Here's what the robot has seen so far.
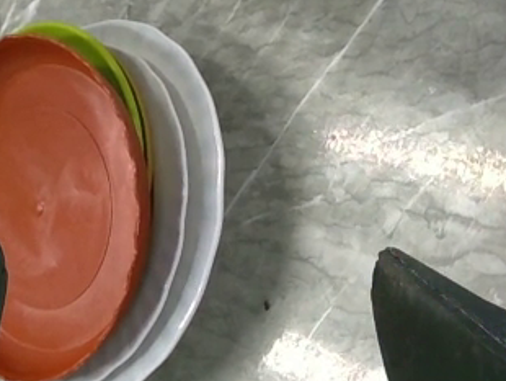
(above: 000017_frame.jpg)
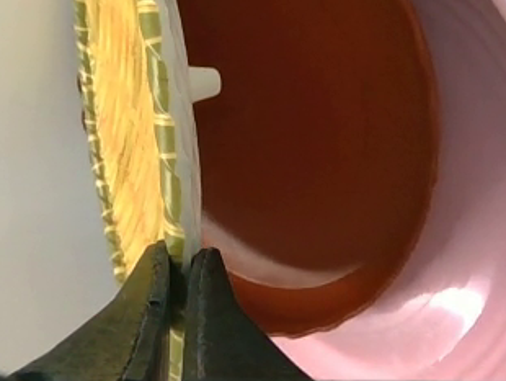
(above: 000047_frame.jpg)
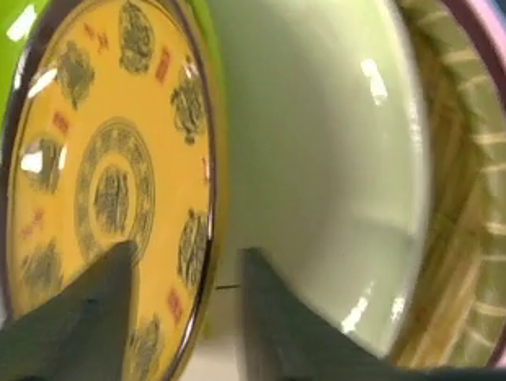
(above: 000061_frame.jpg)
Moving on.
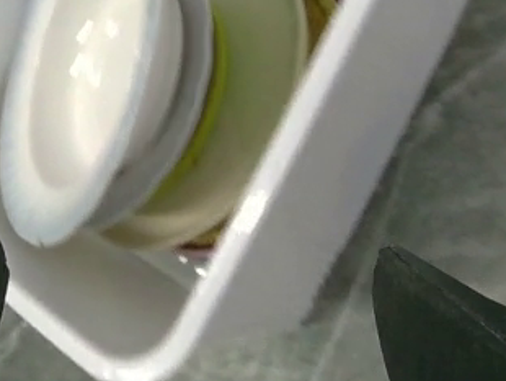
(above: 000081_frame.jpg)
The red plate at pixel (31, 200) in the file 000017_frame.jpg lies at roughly 331 mm from the camera.
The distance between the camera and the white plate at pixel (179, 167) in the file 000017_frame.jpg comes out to 289 mm.
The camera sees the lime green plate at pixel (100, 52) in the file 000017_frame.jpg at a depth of 304 mm.
